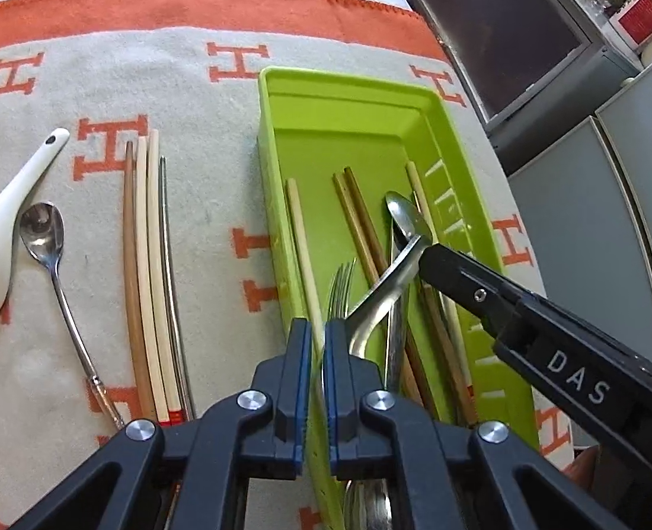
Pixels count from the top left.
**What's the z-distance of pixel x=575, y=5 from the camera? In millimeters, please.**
It's roughly 378 mm from the lens.

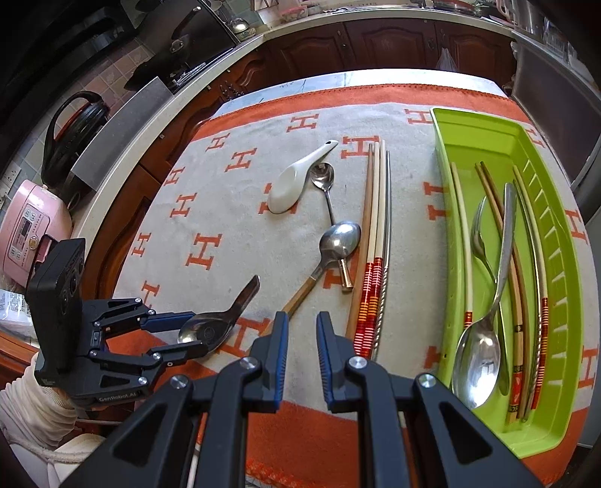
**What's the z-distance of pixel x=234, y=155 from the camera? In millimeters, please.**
It's roughly 325 mm from the lens.

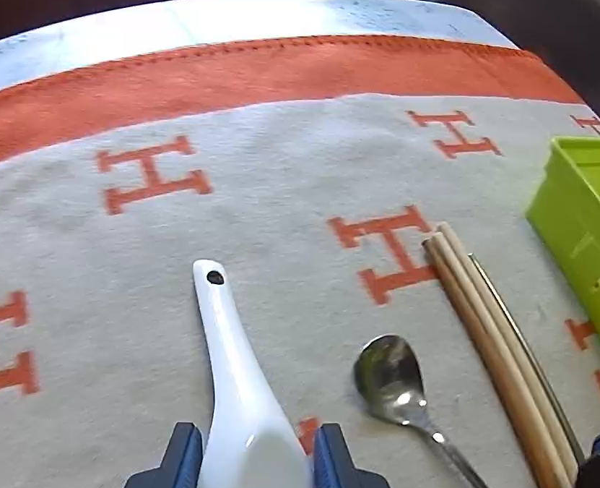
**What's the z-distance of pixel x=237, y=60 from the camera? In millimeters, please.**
It's roughly 266 mm from the lens.

